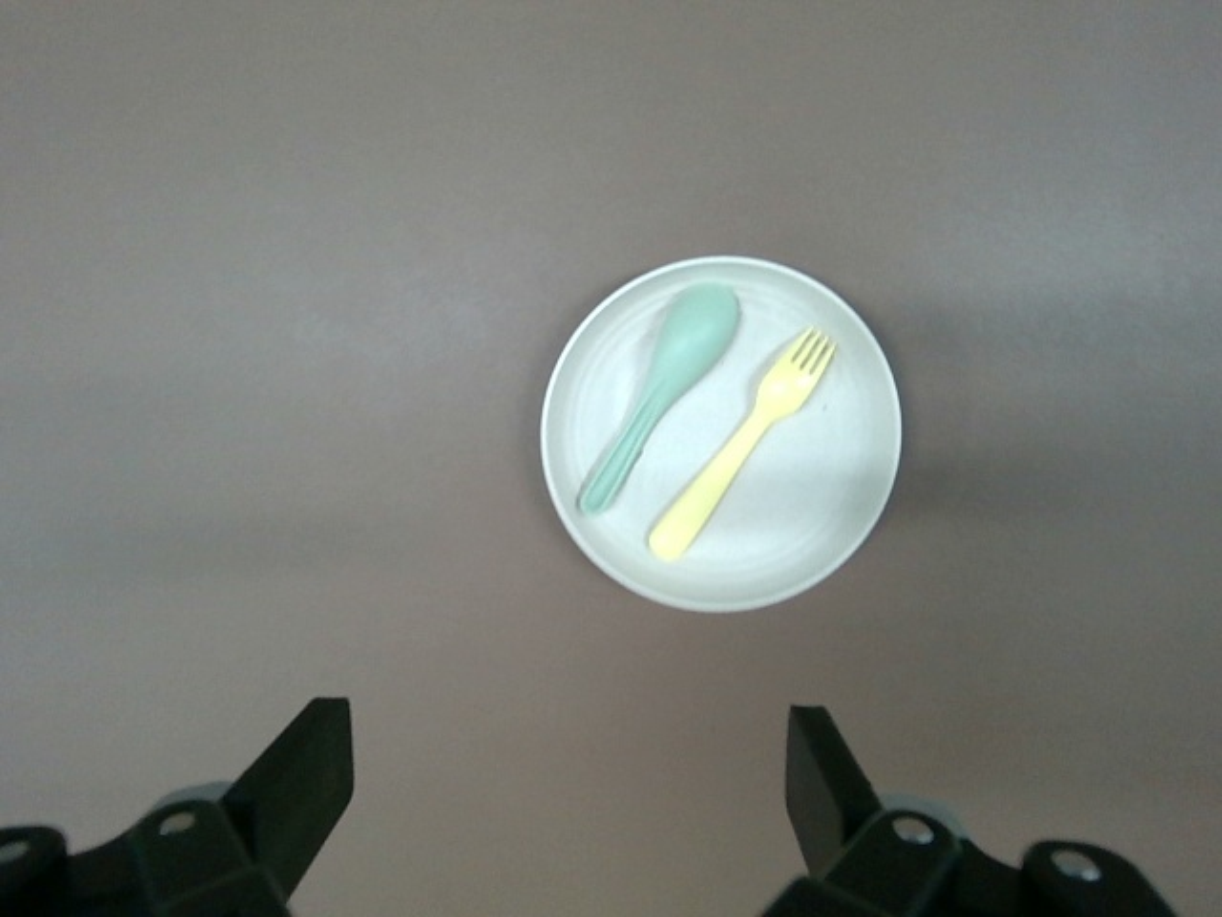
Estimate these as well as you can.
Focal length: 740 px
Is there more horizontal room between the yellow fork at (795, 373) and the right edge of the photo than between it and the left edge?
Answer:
No.
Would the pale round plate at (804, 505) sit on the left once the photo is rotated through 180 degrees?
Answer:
Yes.
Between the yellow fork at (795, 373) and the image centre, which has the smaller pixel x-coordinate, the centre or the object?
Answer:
The centre.
